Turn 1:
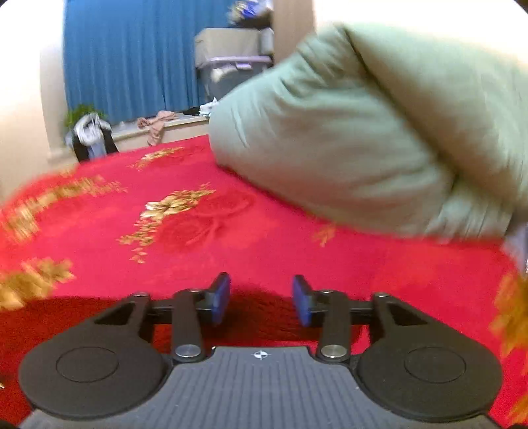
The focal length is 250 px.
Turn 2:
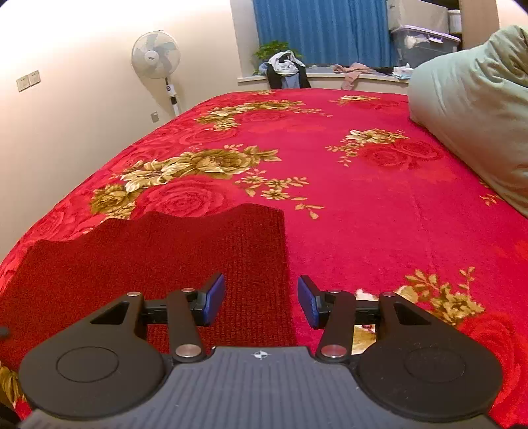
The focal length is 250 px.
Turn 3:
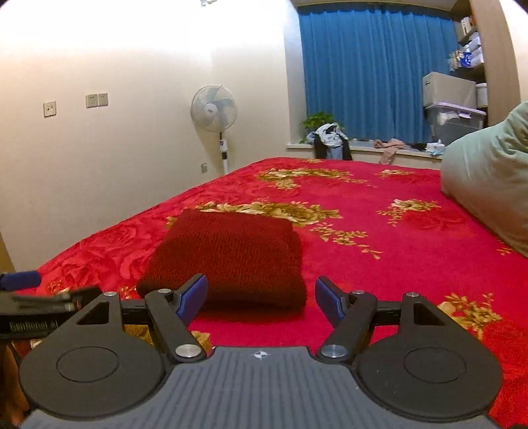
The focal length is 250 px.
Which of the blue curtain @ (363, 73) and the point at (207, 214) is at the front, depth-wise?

The point at (207, 214)

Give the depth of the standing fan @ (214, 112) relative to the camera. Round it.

6 feet

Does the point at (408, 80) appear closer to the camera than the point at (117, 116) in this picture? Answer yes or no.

No

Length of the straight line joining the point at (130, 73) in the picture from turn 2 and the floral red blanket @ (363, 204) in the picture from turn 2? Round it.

7 feet

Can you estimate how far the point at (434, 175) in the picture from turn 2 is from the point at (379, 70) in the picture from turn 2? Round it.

6 feet

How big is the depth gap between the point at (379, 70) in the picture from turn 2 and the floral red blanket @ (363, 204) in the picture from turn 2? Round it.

4 feet

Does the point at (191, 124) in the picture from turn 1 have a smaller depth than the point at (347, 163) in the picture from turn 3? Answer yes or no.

No

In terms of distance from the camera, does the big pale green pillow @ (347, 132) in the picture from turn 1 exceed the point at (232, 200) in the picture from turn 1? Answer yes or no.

No

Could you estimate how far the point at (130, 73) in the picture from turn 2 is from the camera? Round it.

5 feet

